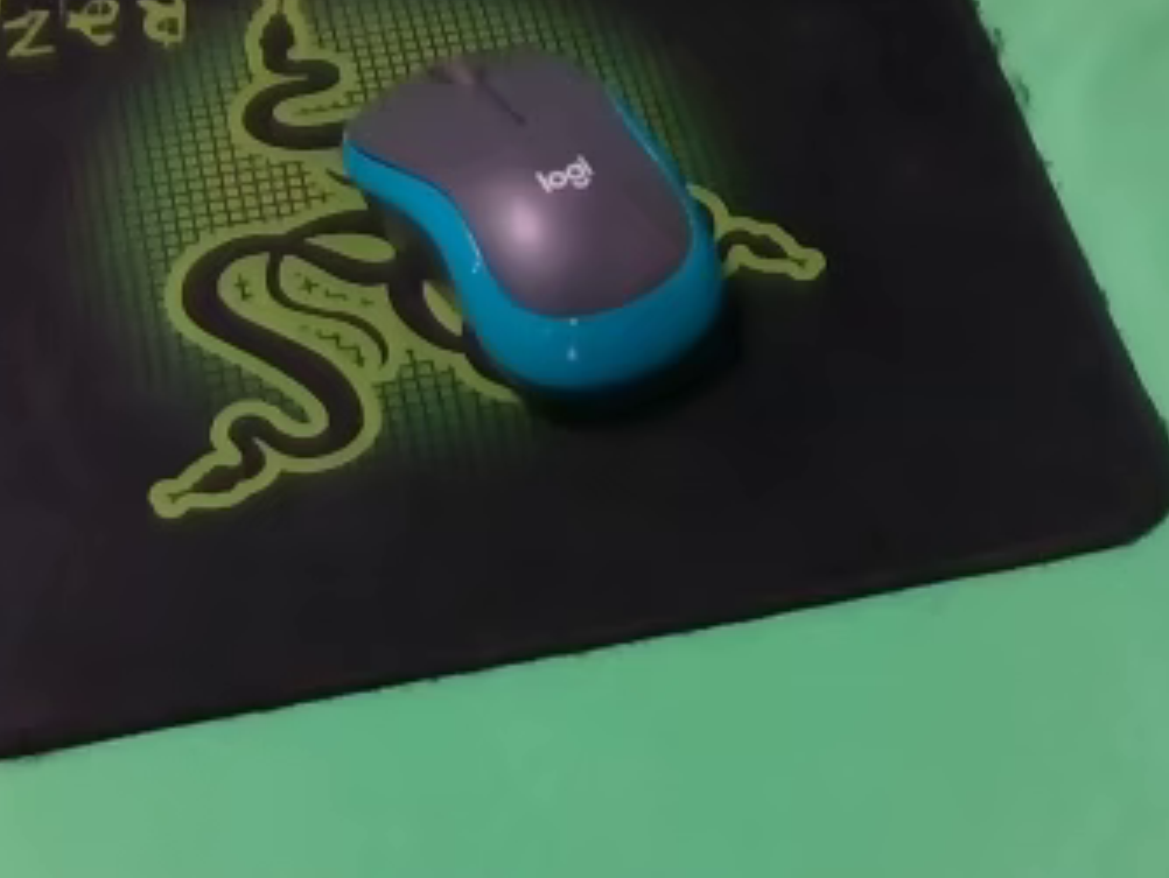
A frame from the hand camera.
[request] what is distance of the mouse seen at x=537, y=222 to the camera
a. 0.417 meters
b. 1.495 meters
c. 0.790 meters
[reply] a
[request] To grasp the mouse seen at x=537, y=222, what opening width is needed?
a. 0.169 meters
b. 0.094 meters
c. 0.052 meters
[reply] c
